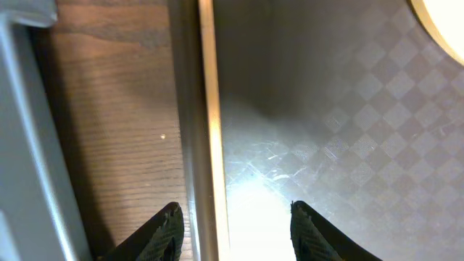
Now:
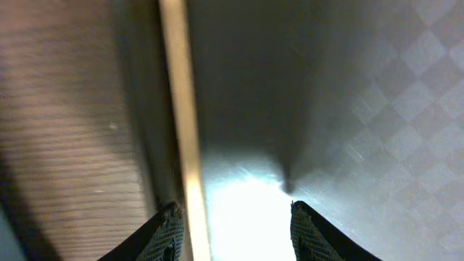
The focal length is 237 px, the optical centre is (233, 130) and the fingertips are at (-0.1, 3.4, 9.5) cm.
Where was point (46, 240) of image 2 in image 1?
[103, 225]
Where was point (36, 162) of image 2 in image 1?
[106, 163]
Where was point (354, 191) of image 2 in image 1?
[332, 182]
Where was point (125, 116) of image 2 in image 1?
[172, 129]
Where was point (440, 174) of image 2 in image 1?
[394, 169]
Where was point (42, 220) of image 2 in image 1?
[103, 208]
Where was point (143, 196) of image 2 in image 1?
[181, 188]
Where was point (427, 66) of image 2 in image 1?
[372, 94]
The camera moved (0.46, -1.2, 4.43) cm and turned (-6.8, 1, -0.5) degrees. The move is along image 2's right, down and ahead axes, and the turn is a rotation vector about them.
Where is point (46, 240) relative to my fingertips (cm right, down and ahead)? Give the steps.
In image 1: (103, 225)
Lens distortion: small
With the camera's turn undone = (103, 225) rotated by (6.8, -1, 0.5) degrees = (102, 193)
Parallax in x = 102 - 46 = 56 px
Pixels from centre = 102 - 233 = -131 px
Depth = (focal length * move right - pixels from centre * move ahead) / parallax = (237 * 0.46 - (-131) * 4.43) / 56 = (109.02 - (-580.33)) / 56 = 689.35 / 56 = 12.3 cm
Right of the camera ≈ -9.9 cm
Down from the camera ≈ 5.8 cm
From the fingertips = (right, down, depth) - fingertips = (-9.9, 5.8, 12.3) - (-0.1, 3.4, 9.5) = (-9.8, 2.4, 2.8) cm
Would the fingertips close on that exact spot? no
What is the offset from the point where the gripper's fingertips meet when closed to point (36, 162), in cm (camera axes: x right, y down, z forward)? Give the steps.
In image 1: (106, 163)
Lens distortion: small
With the camera's turn undone = (106, 163) rotated by (6.8, -1, 0.5) degrees = (102, 134)
Parallax in x = 102 - 36 = 66 px
Pixels from centre = 102 - 233 = -131 px
Depth = (focal length * move right - pixels from centre * move ahead) / parallax = (237 * 0.46 - (-131) * 4.43) / 66 = (109.02 - (-580.33)) / 66 = 689.35 / 66 = 10.4 cm
Right of the camera ≈ -8.8 cm
Down from the camera ≈ 1.4 cm
From the fingertips = (right, down, depth) - fingertips = (-8.8, 1.4, 10.4) - (-0.1, 3.4, 9.5) = (-8.7, -2.0, 0.9) cm
Would the fingertips close on that exact spot? no
